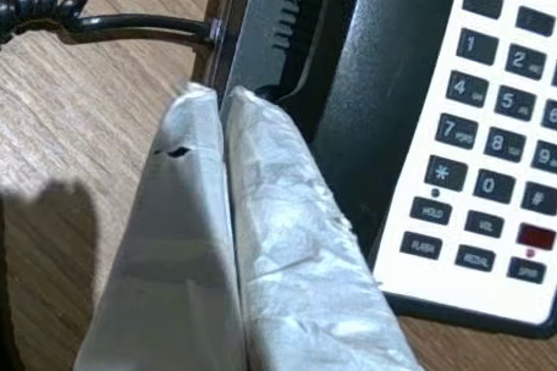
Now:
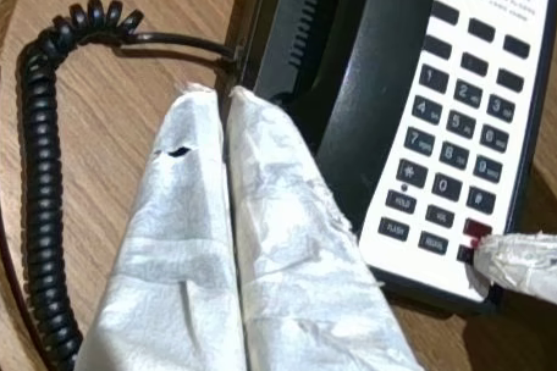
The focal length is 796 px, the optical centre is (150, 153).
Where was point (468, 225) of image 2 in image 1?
[523, 231]
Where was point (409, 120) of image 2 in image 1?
[442, 105]
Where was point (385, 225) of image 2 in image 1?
[410, 241]
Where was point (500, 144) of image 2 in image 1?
out of view
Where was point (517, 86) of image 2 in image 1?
out of view
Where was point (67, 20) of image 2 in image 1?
out of view
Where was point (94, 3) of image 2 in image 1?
out of view
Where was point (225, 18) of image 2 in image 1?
out of view
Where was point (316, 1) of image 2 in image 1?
out of view
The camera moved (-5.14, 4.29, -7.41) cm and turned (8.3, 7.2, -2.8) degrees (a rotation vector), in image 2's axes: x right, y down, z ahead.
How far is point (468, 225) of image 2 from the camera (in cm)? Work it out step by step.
Same point in image 1: (523, 231)
Lens distortion: small
With the camera's turn undone = (523, 231) rotated by (-8.3, -7.2, 2.8) degrees = (408, 359)
Disparity in y = 359 - 225 = 134 px
Pixels from centre = 359 - 153 = 206 px
Depth = (focal length * move down - pixels from centre * move ahead) / disparity = (796 * 4.29 - 206 * (-7.41)) / 134 = (3414.84 - (-1526.46)) / 134 = 4941.3 / 134 = 36.9 cm
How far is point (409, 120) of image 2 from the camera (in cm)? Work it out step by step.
Same point in image 1: (442, 105)
Lens distortion: small
With the camera's turn undone = (442, 105) rotated by (-8.3, -7.2, 2.8) degrees = (333, 232)
Disparity in y = 232 - 120 = 112 px
Pixels from centre = 232 - 153 = 79 px
Depth = (focal length * move down - pixels from centre * move ahead) / disparity = (796 * 4.29 - 79 * (-7.41)) / 112 = (3414.84 - (-585.39)) / 112 = 4000.23 / 112 = 35.7 cm
